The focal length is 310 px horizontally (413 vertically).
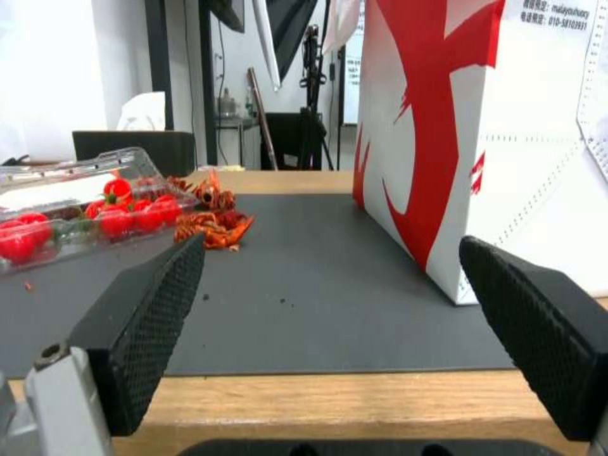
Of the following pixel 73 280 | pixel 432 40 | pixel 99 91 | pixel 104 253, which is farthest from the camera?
pixel 99 91

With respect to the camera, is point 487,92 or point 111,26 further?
point 111,26

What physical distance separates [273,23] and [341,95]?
132.8cm

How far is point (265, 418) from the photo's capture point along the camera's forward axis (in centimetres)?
15.3

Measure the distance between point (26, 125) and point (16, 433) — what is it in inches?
35.43

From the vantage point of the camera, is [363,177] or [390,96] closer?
[390,96]

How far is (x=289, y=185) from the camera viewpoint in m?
0.629

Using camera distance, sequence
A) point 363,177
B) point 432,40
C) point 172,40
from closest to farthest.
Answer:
point 432,40 < point 363,177 < point 172,40

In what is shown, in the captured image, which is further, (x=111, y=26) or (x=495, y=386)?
(x=111, y=26)

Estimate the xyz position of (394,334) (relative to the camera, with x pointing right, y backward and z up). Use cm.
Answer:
(6.1, -20.8, -5.4)

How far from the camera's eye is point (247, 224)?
345mm

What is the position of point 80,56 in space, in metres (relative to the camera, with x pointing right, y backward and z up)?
(-0.509, -0.689, 0.294)

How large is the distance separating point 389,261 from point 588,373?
239 mm

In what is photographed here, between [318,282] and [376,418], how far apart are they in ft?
0.419

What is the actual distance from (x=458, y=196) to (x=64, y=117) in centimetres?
84.8

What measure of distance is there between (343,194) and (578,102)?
363 mm

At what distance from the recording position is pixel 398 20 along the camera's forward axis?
297mm

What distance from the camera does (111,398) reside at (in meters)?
0.072

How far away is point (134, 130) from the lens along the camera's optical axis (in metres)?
0.662

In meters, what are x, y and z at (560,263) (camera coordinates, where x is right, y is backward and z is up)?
(0.199, -0.235, -0.020)

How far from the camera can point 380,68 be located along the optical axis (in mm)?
342

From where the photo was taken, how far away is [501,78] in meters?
0.203

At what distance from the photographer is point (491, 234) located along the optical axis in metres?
0.224
